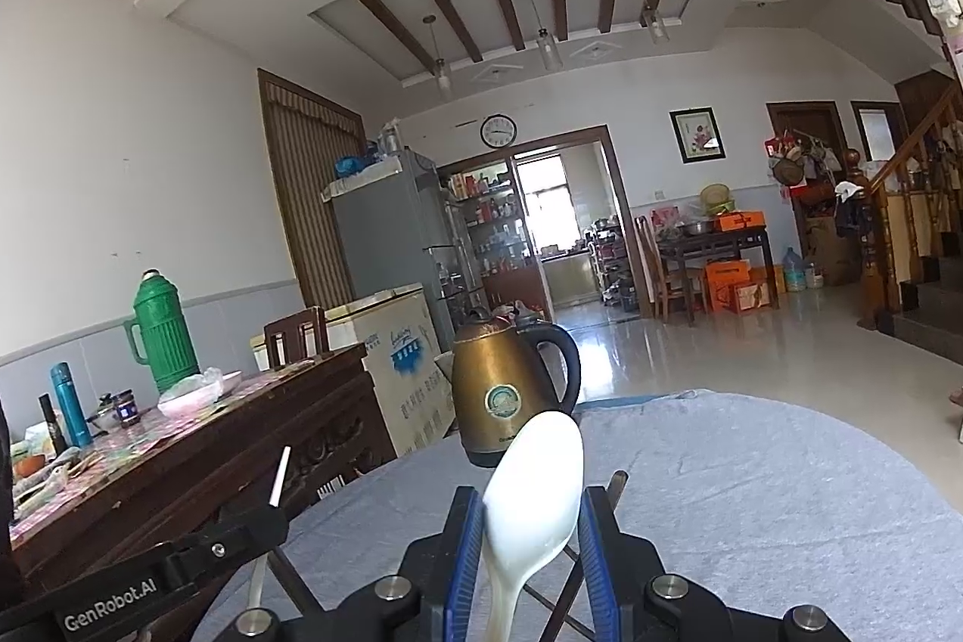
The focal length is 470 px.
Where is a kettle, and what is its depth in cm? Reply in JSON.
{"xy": [501, 381], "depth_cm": 66.5}
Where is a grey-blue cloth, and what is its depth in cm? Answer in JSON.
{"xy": [775, 504], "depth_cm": 40.9}
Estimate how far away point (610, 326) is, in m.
4.377
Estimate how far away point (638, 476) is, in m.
0.549
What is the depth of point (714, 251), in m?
3.779
